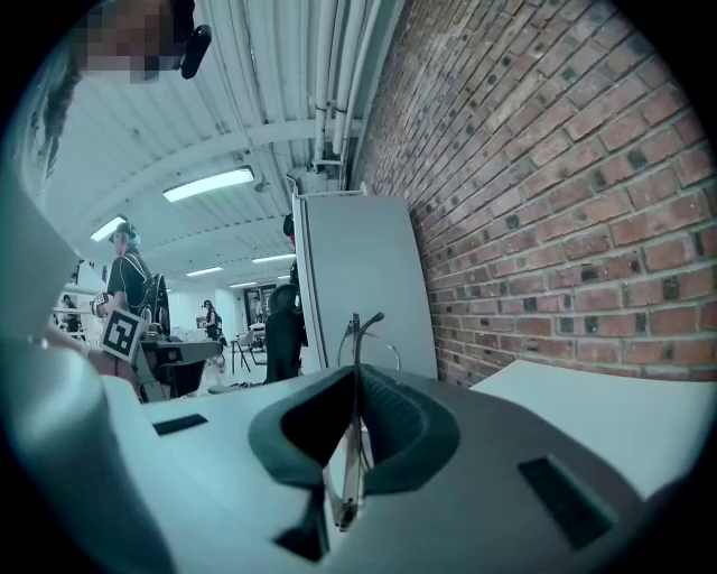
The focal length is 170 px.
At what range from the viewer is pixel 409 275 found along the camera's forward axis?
73.0 centimetres

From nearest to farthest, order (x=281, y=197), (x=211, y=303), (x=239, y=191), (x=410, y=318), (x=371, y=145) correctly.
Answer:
1. (x=410, y=318)
2. (x=371, y=145)
3. (x=239, y=191)
4. (x=281, y=197)
5. (x=211, y=303)

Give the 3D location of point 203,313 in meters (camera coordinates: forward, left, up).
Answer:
(3.155, 3.636, -0.668)

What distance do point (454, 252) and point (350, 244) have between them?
0.43 meters

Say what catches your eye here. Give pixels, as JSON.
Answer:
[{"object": "glasses", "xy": [356, 331]}]

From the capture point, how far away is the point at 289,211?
9.454 ft

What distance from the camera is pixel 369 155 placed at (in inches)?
50.29

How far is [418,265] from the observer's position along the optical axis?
0.75m

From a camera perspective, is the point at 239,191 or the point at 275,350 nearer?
the point at 275,350

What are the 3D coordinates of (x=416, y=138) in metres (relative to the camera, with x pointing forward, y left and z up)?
(0.657, -0.291, 0.725)

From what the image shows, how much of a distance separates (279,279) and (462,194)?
13.396 feet

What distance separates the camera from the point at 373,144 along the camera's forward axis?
44.91 inches

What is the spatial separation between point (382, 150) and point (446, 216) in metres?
0.82

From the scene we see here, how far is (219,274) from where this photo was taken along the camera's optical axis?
3733 millimetres

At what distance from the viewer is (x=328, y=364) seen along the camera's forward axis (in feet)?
2.03

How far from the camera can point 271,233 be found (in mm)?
3290

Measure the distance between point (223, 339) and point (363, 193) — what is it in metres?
4.31

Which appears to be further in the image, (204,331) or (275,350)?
(204,331)
